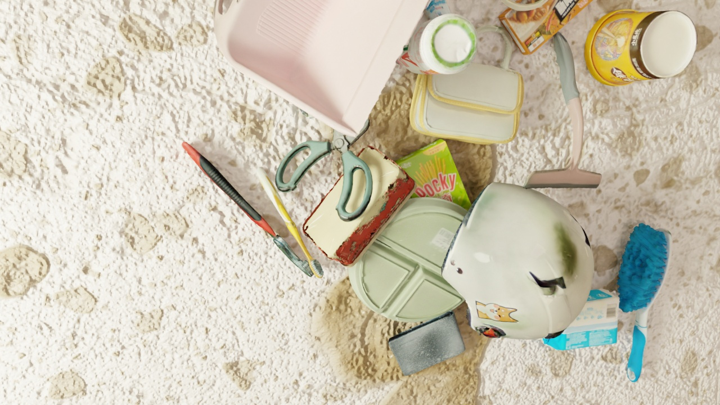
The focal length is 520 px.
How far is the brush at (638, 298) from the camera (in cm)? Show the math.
Opposite edges: (666, 230), (628, 378)
True span parallel to the image plane ~ 27.7 cm
Span in the image = sqrt((666 - 628)**2 + (378 - 230)**2) = 153 px
Depth = focal length * true span / span in the image = 520 * 27.7 / 153 = 94.1 cm
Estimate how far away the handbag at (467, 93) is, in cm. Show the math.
Opposite edges: (481, 27), (481, 144)
True span parallel to the image plane ~ 17.7 cm
Span in the image = 144 - 27 = 117 px
Depth = focal length * true span / span in the image = 520 * 17.7 / 117 = 78.7 cm
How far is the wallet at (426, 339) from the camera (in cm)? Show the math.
Opposite edges: (395, 358), (459, 330)
True span parallel to the image plane ~ 11.9 cm
Span in the image = sqrt((459 - 395)**2 + (358 - 330)**2) = 70 px
Depth = focal length * true span / span in the image = 520 * 11.9 / 70 = 88.4 cm
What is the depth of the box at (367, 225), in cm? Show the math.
Opposite edges: (394, 162), (321, 250)
True span parallel to the image plane ~ 17.0 cm
Span in the image = sqrt((394 - 321)**2 + (250 - 162)**2) = 114 px
Depth = focal length * true span / span in the image = 520 * 17.0 / 114 = 77.5 cm
